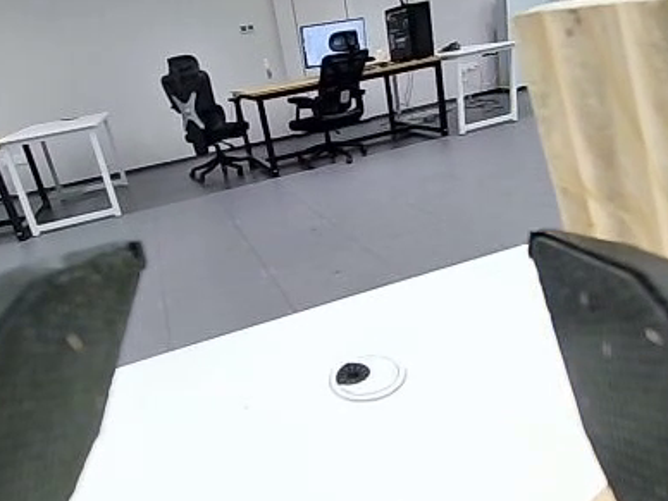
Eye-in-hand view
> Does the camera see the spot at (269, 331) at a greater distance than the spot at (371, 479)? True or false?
true
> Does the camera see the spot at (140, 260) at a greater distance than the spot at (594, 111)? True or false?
false
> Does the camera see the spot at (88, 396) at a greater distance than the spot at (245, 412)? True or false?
false
